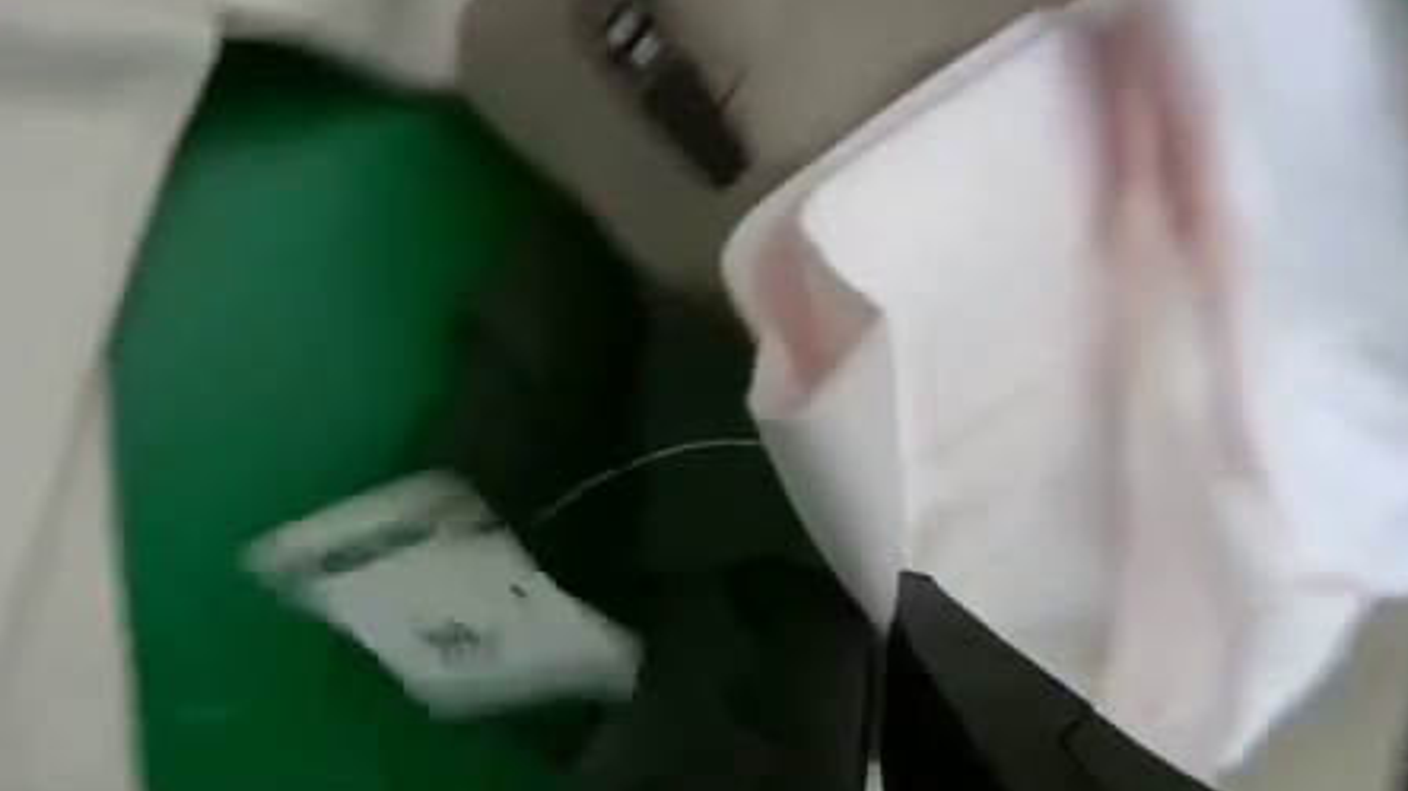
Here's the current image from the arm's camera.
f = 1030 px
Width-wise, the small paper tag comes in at 3 centimeters.
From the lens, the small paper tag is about 16 centimeters away.
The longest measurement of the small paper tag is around 5 centimeters.
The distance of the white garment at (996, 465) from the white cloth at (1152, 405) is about 4 centimeters.
